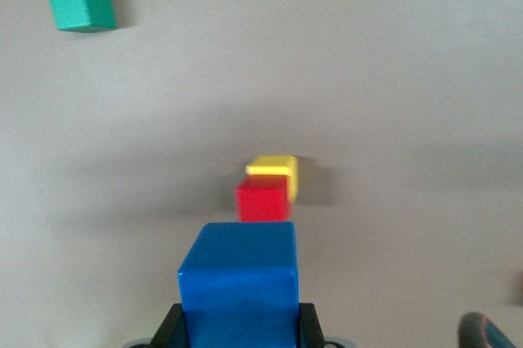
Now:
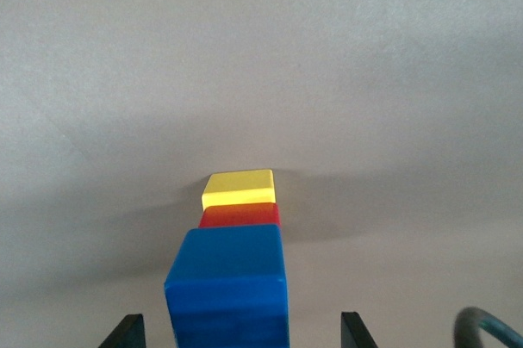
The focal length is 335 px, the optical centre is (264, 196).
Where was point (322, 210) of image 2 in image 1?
[326, 185]
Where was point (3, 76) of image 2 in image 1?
[150, 91]
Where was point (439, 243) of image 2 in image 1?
[409, 217]
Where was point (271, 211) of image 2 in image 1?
[283, 179]
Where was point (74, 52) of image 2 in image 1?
[187, 80]
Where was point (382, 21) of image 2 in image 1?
[368, 67]
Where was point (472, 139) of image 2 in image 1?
[432, 146]
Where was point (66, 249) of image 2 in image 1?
[171, 193]
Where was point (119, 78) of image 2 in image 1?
[210, 95]
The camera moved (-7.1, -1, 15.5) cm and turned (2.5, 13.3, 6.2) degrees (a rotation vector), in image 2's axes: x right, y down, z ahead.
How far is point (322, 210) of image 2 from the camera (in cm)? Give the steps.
Same point in image 1: (326, 185)
Lens distortion: small
Corrected for the turn = (326, 185) rotated by (-2.5, -13.3, -6.2) degrees = (247, 197)
Disparity in x = 247 − 322 = -75 px
Pixels from centre = 247 − 264 = -17 px
Depth = (focal length × move right − pixels from centre × move ahead) ÷ disparity = (335 × (-7.1) − (-17) × 15.5) ÷ (-75) = (-2378.5 − (-263.5)) ÷ (-75) = -2115 ÷ (-75) = 28.2 cm
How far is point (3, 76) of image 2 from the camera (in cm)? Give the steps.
Same point in image 1: (150, 91)
Lens distortion: small
Corrected for the turn = (150, 91) rotated by (-2.5, -13.3, -6.2) degrees = (45, 114)
Disparity in x = 45 − 3 = 42 px
Pixels from centre = 45 − 264 = -219 px
Depth = (focal length × move right − pixels from centre × move ahead) ÷ disparity = (335 × (-7.1) − (-219) × 15.5) ÷ 42 = (-2378.5 − (-3394.5)) ÷ 42 = 1016 ÷ 42 = 24.2 cm
